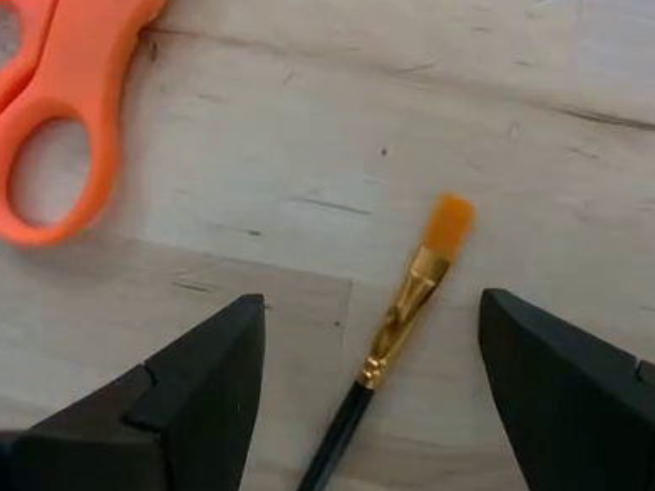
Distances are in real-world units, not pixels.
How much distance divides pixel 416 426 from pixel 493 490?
0.02 m

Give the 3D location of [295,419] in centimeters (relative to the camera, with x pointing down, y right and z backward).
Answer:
(3.9, -0.7, -12.5)

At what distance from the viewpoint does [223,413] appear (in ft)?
0.25

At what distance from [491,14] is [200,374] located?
85 millimetres

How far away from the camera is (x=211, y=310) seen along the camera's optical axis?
0.12 m

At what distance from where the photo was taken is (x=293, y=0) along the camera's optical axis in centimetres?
10.9

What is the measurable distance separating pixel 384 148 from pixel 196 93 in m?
0.04

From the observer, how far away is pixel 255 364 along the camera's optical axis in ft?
0.31

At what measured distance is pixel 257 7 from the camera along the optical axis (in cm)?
11.0

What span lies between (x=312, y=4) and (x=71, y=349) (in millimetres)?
95

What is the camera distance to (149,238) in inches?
4.79

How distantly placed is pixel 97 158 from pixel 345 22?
0.06 m

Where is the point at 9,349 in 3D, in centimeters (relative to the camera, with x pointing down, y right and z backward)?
(2.5, -7.7, -13.2)

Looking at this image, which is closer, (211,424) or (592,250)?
(211,424)

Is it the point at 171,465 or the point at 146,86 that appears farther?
the point at 146,86

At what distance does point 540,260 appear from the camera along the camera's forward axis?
11.1 cm

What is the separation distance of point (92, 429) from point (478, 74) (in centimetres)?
9.0

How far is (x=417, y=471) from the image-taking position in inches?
4.83

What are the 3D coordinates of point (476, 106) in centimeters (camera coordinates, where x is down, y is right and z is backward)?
(-2.8, 3.0, -10.7)

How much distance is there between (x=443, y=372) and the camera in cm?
11.8
